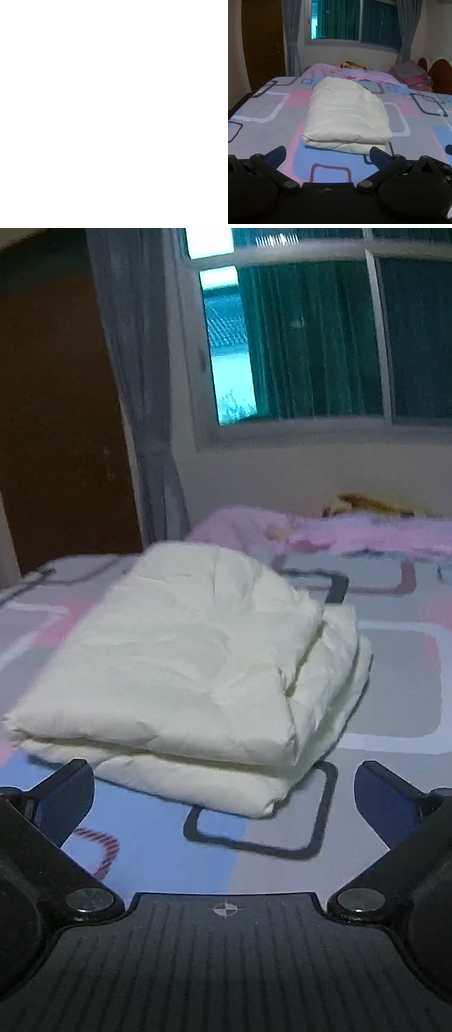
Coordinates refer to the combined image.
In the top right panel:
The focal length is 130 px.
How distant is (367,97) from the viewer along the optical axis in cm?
47.5

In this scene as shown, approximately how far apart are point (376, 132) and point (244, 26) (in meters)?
2.583

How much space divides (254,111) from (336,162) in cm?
41.0

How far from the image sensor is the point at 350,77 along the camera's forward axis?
951mm

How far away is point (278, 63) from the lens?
1882mm

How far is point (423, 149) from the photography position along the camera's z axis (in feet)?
1.297

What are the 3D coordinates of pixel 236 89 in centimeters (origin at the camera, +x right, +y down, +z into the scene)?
(-185.1, -44.4, 173.9)

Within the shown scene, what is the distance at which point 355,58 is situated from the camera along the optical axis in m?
1.990

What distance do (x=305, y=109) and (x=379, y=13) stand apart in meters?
2.139

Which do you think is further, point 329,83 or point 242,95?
point 242,95

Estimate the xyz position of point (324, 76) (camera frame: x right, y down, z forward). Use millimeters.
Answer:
(-146, -347, 1212)

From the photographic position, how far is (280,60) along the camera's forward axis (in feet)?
6.105

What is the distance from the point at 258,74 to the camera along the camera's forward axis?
1.940 m

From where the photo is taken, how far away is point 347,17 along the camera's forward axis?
166.6 centimetres

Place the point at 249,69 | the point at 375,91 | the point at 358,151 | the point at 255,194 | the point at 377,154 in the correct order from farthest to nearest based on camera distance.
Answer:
the point at 249,69 > the point at 375,91 > the point at 358,151 > the point at 377,154 > the point at 255,194

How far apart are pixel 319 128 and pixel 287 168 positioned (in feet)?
0.467

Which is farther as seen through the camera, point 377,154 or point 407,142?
point 407,142

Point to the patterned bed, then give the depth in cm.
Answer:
[266,110], 48.5 cm
